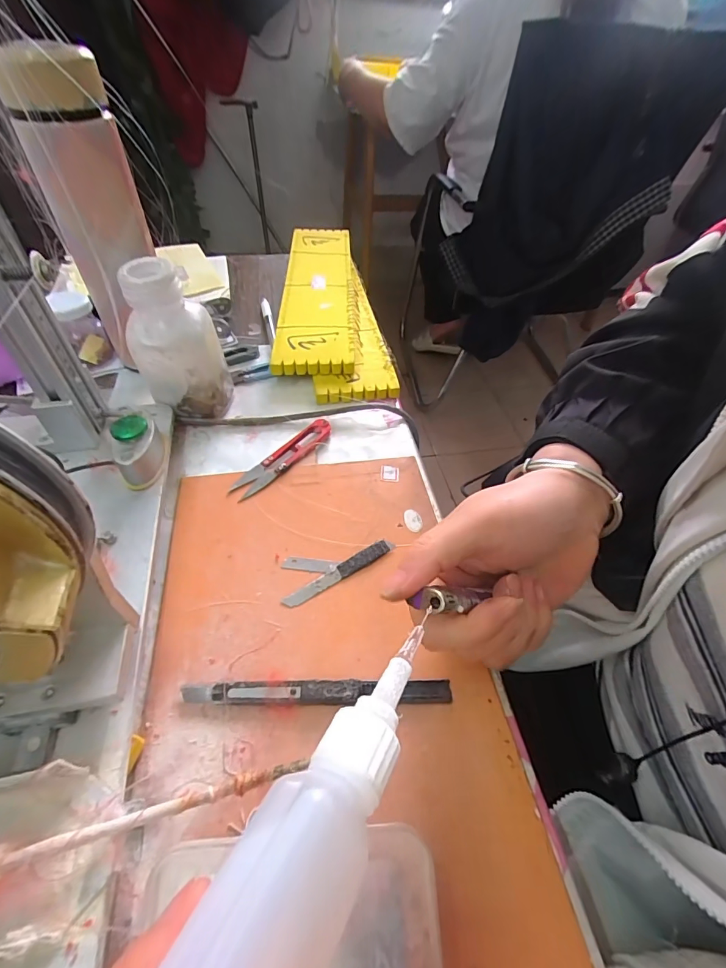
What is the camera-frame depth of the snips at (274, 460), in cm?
34.1
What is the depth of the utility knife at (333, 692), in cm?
22.6
